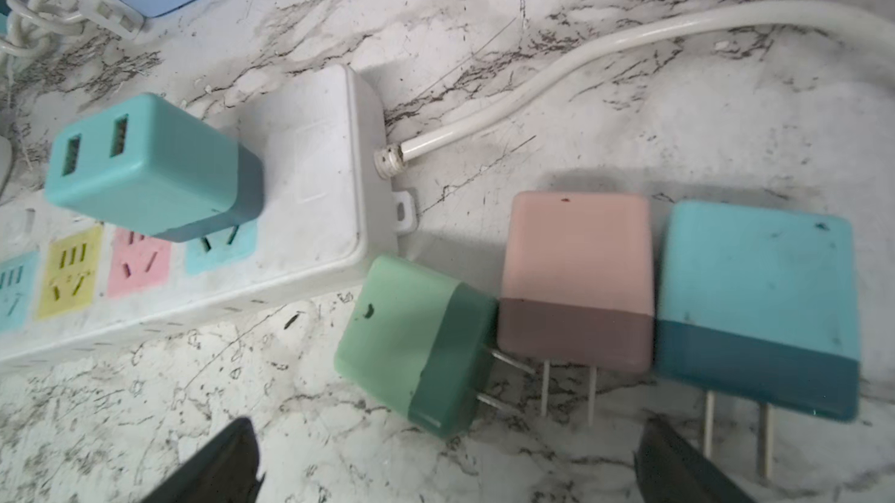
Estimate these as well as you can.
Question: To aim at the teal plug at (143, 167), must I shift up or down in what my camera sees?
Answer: up

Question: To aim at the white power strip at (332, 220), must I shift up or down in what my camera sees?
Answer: up

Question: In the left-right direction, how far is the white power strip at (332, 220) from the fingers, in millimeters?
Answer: 44 to the left

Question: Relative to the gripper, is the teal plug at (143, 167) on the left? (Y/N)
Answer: Y

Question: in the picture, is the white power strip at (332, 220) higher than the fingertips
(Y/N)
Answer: Y

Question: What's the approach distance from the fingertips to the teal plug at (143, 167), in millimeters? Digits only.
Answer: 47

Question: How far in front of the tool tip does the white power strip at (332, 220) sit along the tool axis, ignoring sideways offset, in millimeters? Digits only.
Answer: 65

